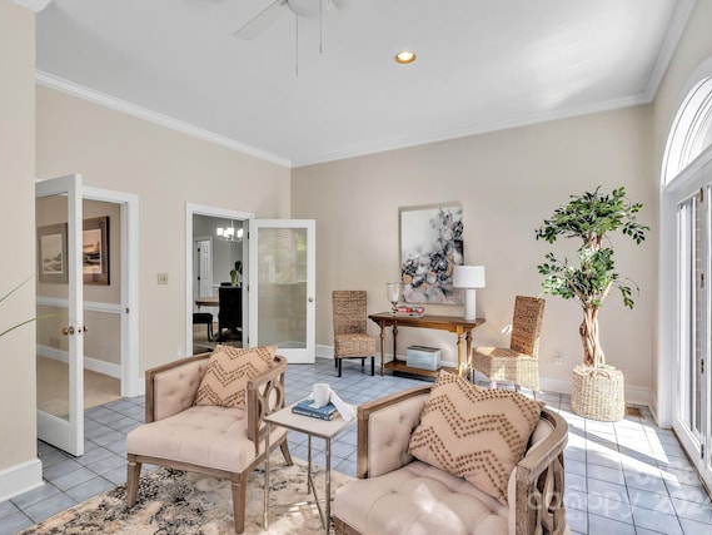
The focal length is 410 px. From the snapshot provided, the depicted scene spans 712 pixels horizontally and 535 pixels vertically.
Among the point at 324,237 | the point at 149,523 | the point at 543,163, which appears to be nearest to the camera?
the point at 149,523

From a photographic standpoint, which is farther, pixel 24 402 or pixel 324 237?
pixel 324 237

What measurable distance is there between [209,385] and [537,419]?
181 cm

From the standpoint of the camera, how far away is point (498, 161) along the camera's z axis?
450cm

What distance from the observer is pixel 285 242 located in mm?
5555

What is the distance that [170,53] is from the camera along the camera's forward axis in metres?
2.96

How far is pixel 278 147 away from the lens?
5.33 metres

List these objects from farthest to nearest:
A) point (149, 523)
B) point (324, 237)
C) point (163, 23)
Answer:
point (324, 237) → point (163, 23) → point (149, 523)

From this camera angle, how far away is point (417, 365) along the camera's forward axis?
474cm

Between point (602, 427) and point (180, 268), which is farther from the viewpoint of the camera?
point (180, 268)

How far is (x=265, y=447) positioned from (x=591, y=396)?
277 cm

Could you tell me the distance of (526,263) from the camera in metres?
4.35

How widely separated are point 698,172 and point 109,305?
5.50 metres

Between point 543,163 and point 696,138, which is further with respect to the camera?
point 543,163

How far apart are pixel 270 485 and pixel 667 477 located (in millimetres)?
2420

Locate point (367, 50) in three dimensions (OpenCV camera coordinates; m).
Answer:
(0.08, -1.58, 2.96)

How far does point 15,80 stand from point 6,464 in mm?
2199

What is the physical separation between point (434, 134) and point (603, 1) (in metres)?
2.46

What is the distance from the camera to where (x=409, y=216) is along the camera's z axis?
198 inches

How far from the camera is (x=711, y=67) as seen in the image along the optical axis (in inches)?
79.5

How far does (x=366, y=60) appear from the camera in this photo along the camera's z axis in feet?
10.2

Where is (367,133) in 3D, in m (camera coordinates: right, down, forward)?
(0.13, -1.61, 4.87)

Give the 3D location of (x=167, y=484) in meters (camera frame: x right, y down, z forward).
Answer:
(-1.12, 1.28, 2.38)
